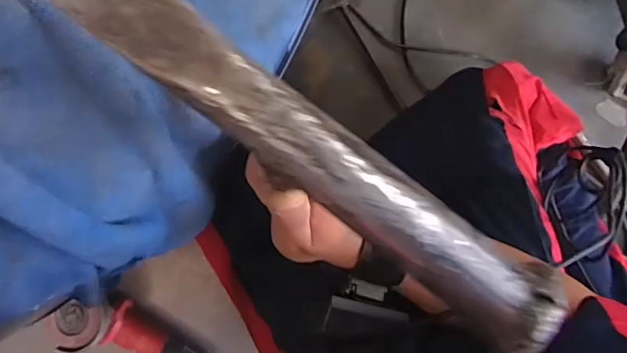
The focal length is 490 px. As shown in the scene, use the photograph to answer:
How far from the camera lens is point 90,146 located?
219 millimetres

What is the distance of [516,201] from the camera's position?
57.9 centimetres

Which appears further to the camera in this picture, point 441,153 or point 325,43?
point 325,43

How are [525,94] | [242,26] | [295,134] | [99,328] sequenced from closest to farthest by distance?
[295,134] < [242,26] < [525,94] < [99,328]

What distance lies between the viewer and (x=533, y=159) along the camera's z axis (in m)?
0.674

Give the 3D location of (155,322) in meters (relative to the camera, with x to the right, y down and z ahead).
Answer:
(-0.266, 0.239, 0.835)

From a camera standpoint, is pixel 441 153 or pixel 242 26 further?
pixel 441 153

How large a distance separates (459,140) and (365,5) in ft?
1.324

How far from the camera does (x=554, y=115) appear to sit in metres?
0.714

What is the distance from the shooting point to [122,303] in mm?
818

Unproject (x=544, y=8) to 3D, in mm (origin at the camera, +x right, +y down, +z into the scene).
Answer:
(397, -295, 864)

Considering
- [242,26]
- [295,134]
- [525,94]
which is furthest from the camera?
[525,94]

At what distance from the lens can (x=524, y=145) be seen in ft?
2.217

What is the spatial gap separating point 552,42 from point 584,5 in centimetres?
7.3

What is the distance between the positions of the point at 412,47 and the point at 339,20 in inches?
5.39

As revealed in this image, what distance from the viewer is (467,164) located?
0.587 metres

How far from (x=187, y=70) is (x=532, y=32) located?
89.3 cm

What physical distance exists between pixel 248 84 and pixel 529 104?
659mm

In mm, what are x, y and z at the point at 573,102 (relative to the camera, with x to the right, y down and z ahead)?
(422, -125, 838)

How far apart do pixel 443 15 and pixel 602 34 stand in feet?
0.831

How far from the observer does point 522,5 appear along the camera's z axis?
0.876 metres

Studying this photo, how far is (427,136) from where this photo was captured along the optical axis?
0.613 m

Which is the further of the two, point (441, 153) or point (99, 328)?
point (99, 328)
